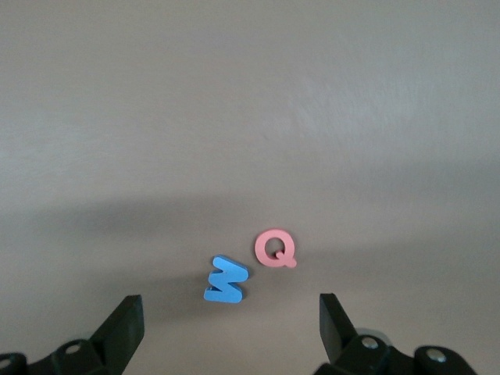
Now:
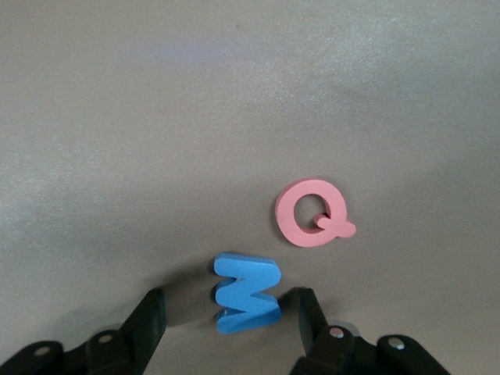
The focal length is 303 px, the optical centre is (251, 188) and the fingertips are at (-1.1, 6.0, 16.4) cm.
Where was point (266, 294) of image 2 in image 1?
[236, 285]
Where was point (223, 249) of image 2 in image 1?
[220, 252]
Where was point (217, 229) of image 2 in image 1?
[220, 240]
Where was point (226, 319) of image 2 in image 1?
[210, 292]
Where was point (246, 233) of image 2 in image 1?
[236, 248]
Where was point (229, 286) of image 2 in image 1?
[217, 274]
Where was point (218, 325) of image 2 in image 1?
[204, 294]
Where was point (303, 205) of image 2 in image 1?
[272, 242]
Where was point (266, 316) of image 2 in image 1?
[232, 297]
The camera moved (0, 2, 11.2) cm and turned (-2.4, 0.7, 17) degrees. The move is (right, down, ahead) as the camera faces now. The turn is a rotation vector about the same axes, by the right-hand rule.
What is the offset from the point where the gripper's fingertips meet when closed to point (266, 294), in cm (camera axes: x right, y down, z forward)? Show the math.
Same point in image 1: (236, 285)
Lens distortion: small
Corrected for the turn = (236, 285) rotated by (2.4, -0.7, -17) degrees = (259, 272)
Disparity in y = 272 − 294 = -22 px
Pixels from centre = 272 − 188 = 84 px
Depth = (focal length × move down − pixels from centre × move ahead) ÷ disparity = (303 × 2 − 84 × 11.2) ÷ (-22) = (606 − 940.8) ÷ (-22) = -334.8 ÷ (-22) = 15.2 cm
Right of the camera = (x − centre x) × depth ÷ focal length = (266 − 251) × 15.2 ÷ 303 = 0.8 cm
Down from the camera = (y − centre y) × depth ÷ focal length = (294 − 188) × 15.2 ÷ 303 = 5.3 cm
From the fingertips = (right, down, depth) − fingertips = (0.8, 5.3, 15.2) − (-1.1, 6.0, 16.4) = (1.9, -0.7, -1.2) cm
If I closed now, would that point be between the fingertips? yes
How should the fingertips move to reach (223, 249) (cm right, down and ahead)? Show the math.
Same point in image 1: (220, 252)
Lens distortion: small
Corrected for the turn = (220, 252) rotated by (2.4, -0.7, -17) degrees = (235, 246)
Disparity in x = 235 − 223 = 12 px
Pixels from centre = 235 − 251 = -16 px
Depth = (focal length × move right − pixels from centre × move ahead) ÷ disparity = (303 × 0 − (-16) × 11.2) ÷ 12 = (0 − (-179.2)) ÷ 12 = 179.2 ÷ 12 = 14.9 cm
Right of the camera = (x − centre x) × depth ÷ focal length = (223 − 251) × 14.9 ÷ 303 = -1.4 cm
Down from the camera = (y − centre y) × depth ÷ focal length = (249 − 188) × 14.9 ÷ 303 = 3.0 cm
From the fingertips = (right, down, depth) − fingertips = (-1.4, 3.0, 14.9) − (-1.1, 6.0, 16.4) = (-0.3, -3.0, -1.5) cm
If I closed now, would that point be between the fingertips? no
